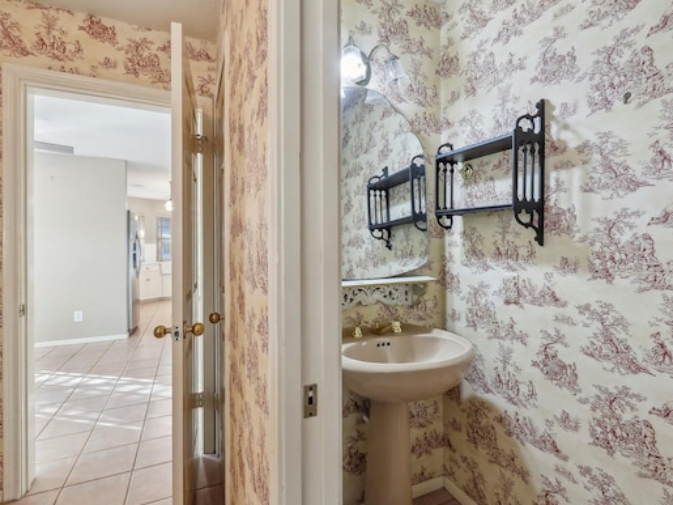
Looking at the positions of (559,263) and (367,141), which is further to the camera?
(367,141)

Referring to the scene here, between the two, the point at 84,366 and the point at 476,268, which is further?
the point at 84,366

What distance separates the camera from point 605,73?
116 cm

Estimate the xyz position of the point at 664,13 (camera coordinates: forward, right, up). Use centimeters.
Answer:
(101, 95, 69)

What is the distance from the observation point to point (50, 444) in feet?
7.49

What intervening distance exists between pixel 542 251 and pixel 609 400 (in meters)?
0.54

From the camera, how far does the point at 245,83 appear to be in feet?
3.34

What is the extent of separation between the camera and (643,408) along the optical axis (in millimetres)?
1074

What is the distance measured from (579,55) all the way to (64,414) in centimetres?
370

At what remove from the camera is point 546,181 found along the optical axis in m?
1.37

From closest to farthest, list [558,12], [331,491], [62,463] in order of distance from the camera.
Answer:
[331,491], [558,12], [62,463]

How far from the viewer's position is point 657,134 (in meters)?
1.03

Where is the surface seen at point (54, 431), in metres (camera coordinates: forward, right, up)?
(2.45, -1.87, -1.18)

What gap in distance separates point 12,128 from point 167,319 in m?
5.23

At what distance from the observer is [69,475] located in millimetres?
1991

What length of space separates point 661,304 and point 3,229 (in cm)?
267

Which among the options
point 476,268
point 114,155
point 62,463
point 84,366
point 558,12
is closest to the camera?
point 558,12

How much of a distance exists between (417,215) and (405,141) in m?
0.36

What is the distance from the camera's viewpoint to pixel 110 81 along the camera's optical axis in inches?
75.6

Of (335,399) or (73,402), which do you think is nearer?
(335,399)

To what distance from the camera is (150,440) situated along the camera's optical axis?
2343 millimetres

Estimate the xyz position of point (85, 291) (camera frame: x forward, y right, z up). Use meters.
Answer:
(4.69, -3.20, -0.49)

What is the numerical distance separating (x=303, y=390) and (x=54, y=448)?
2.51 m
